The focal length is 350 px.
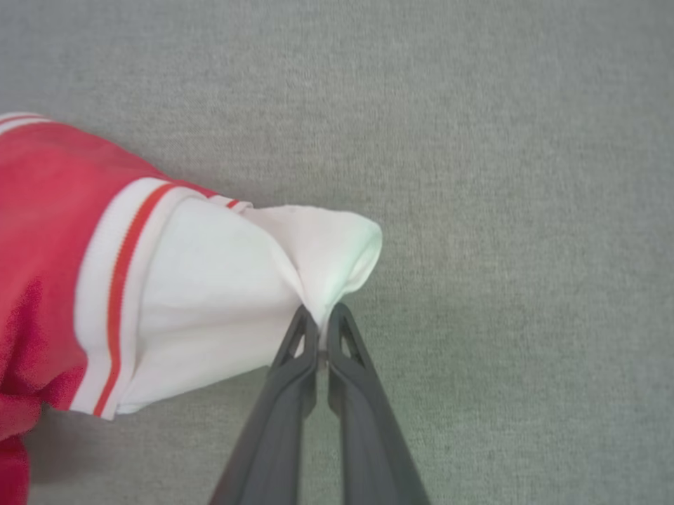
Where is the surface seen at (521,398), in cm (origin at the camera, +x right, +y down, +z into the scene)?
(7.7, 6.1, 14.3)

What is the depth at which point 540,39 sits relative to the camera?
0.191 m

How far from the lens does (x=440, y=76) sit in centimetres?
17.9

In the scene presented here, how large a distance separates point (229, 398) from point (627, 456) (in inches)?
6.63

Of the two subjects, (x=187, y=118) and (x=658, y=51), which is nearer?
(x=187, y=118)

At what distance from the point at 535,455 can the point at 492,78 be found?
17.5 cm

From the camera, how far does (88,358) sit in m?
0.108

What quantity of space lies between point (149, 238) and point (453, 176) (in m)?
0.130

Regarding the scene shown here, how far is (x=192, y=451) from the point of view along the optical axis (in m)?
0.131

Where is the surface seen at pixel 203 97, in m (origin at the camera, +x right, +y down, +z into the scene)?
(-0.064, -0.075, 0.169)

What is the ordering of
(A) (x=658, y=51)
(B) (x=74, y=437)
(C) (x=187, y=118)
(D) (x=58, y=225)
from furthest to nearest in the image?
(A) (x=658, y=51), (C) (x=187, y=118), (B) (x=74, y=437), (D) (x=58, y=225)

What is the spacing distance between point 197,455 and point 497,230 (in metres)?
0.160

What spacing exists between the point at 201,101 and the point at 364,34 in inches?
3.49

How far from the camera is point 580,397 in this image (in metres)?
0.144

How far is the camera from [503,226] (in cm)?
16.0

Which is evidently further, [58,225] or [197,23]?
[197,23]

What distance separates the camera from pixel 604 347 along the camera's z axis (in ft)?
0.493

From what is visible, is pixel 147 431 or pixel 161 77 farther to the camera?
pixel 161 77

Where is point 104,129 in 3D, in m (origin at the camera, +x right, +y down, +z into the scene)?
(-0.111, -0.059, 0.162)

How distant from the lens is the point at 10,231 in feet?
0.332

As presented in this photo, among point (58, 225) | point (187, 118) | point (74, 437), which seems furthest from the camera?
point (187, 118)

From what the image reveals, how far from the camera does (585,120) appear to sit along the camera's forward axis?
0.587 feet

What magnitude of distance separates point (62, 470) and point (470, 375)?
175 millimetres
